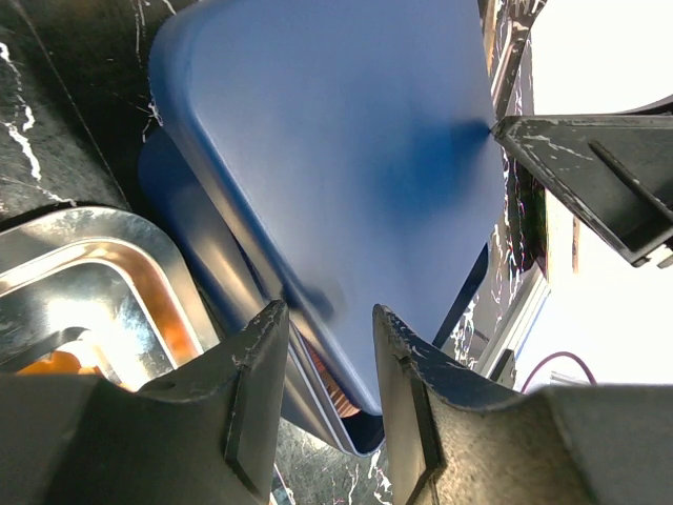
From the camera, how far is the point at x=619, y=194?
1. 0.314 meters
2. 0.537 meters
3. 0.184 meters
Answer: 3. 0.184 meters
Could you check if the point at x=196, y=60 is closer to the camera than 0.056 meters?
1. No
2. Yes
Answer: 1. No
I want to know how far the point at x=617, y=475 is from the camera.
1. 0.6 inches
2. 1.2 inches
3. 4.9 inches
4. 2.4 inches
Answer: 2. 1.2 inches
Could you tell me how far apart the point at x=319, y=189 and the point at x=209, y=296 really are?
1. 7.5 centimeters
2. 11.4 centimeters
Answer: 1. 7.5 centimeters
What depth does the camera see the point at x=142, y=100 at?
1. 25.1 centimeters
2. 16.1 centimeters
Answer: 2. 16.1 centimeters
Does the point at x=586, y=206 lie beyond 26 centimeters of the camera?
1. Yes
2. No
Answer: 2. No
